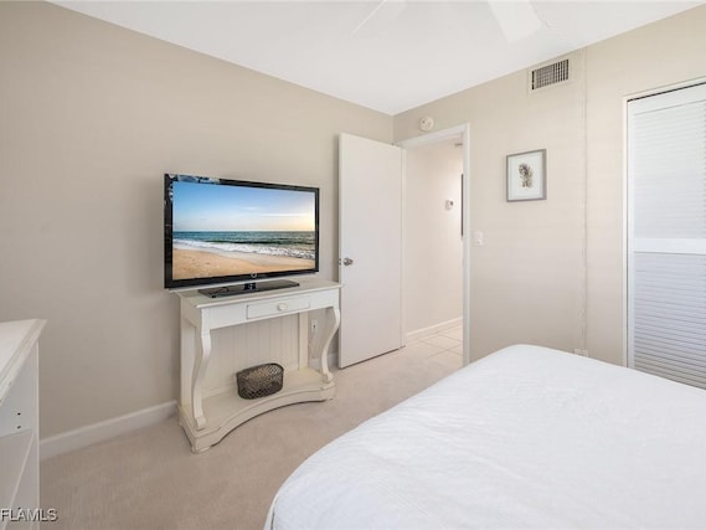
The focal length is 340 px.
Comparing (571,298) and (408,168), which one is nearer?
(571,298)

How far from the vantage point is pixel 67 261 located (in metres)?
1.94

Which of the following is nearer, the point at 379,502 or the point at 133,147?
the point at 379,502

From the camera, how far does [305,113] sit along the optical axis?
2840 mm

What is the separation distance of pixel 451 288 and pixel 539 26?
112 inches

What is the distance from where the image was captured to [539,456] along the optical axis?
794 millimetres

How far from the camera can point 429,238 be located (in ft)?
12.9

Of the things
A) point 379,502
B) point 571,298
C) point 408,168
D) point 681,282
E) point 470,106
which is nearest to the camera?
point 379,502

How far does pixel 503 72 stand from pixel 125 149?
2648 mm

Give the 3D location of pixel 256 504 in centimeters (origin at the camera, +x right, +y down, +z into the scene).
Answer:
(-42, 106, 154)

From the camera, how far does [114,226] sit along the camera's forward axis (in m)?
2.06

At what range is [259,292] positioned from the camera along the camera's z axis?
84.5 inches

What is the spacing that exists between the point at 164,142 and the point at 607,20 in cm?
274

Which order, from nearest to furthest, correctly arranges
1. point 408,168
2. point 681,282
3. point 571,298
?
point 681,282 < point 571,298 < point 408,168

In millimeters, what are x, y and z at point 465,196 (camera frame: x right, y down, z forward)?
(971, -583, 2879)

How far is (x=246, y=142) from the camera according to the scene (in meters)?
2.52

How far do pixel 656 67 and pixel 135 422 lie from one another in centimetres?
376

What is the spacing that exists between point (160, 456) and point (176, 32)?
2435 mm

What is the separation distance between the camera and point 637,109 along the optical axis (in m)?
2.01

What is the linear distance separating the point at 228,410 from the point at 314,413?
21.1 inches

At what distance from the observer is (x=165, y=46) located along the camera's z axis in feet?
7.18

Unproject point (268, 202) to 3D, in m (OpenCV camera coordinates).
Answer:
(-0.56, -0.42, 2.34)

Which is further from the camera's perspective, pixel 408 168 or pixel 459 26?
pixel 408 168
